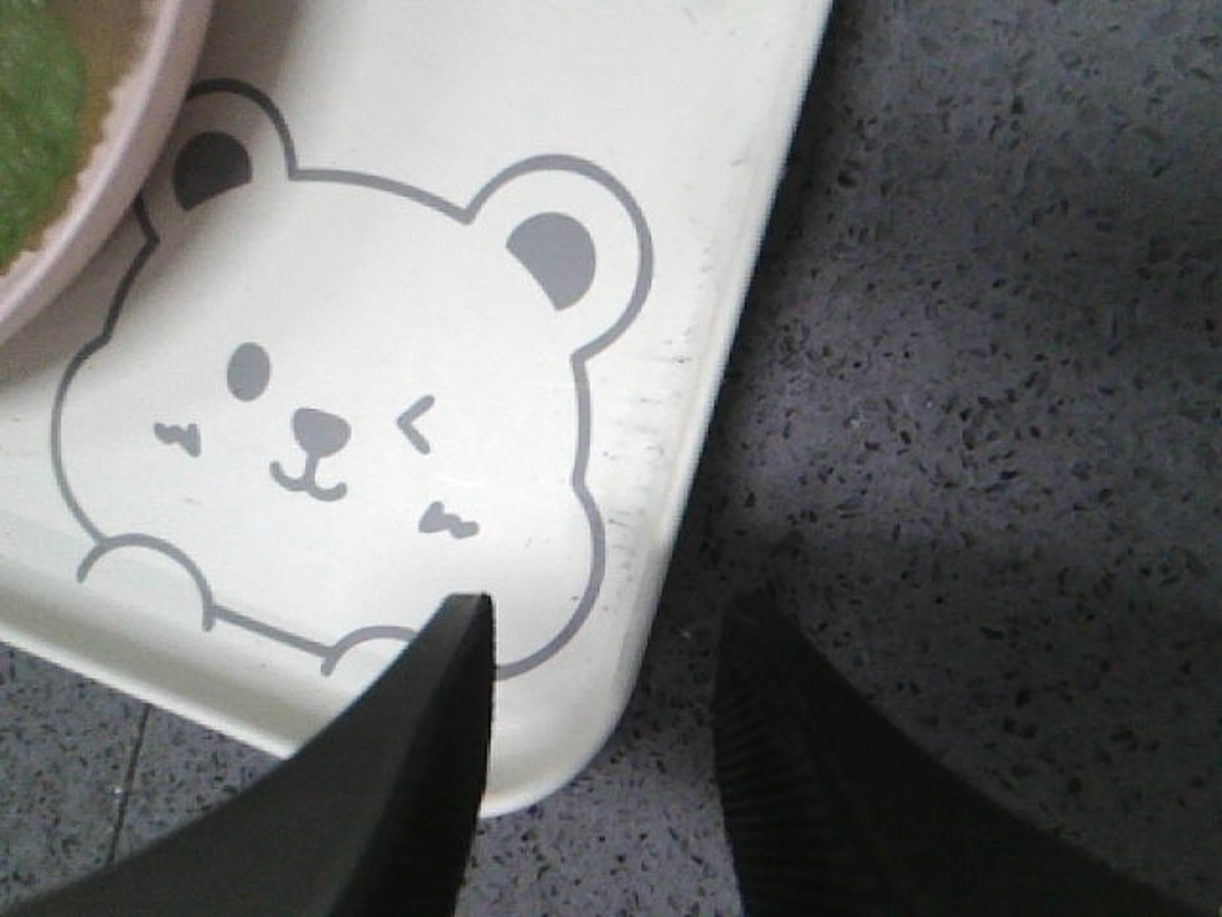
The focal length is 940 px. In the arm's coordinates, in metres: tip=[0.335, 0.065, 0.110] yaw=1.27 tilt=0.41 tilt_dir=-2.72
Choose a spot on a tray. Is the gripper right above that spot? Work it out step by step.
Tray: pixel (388, 354)
Where the gripper would land: (664, 601)
Gap right in the picture ≈ -0.054 m
Gap up in the picture ≈ 0.039 m
Picture right, in the arm's axes = (cos(yaw), sin(yaw)) = (cos(1.27), sin(1.27)) = (0.296, 0.955)
Picture up, in the arm's axes = (-sin(yaw), cos(yaw)) = (-0.955, 0.296)
Move = gap right × picture right + gap up × picture up = -0.054 × (0.296, 0.955) + 0.039 × (-0.955, 0.296) = (-0.053, -0.040) m
New position = tip + move = (0.335, 0.065) + (-0.053, -0.040) = (0.282, 0.025) m
Length of the move = √((-0.053)² + (-0.040)²) = 0.066 m
Lined up (within 0.02 m)? 0.066 ≥ 0.02, so no
